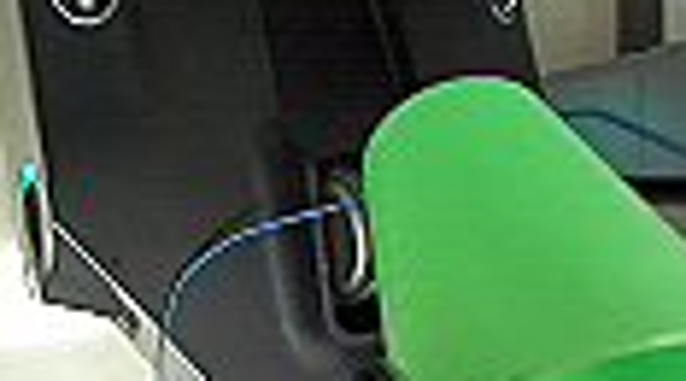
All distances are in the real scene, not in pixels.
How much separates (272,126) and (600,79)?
621 millimetres

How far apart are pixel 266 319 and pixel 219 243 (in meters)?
0.08

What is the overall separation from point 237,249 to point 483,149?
35.5 centimetres

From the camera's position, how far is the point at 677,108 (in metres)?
0.79

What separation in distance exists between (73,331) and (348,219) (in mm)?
472

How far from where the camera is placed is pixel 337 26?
2.105 ft

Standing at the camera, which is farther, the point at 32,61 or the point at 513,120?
the point at 32,61

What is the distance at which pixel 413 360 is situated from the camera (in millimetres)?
144

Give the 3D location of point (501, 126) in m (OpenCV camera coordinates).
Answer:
(0.051, -0.021, 0.176)

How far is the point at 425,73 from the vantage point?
654mm

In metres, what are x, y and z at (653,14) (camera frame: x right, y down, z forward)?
(0.787, -0.450, 1.387)

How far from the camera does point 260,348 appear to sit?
494 mm

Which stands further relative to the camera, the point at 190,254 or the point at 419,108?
the point at 190,254

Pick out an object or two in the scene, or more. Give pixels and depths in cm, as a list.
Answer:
- bright green bowl [530, 266]: 13.6 cm

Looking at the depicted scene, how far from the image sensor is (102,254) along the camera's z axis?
0.43 meters

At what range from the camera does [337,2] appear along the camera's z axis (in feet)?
2.13

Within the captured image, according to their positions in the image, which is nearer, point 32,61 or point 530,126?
point 530,126

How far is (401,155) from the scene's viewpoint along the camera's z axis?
0.18 m
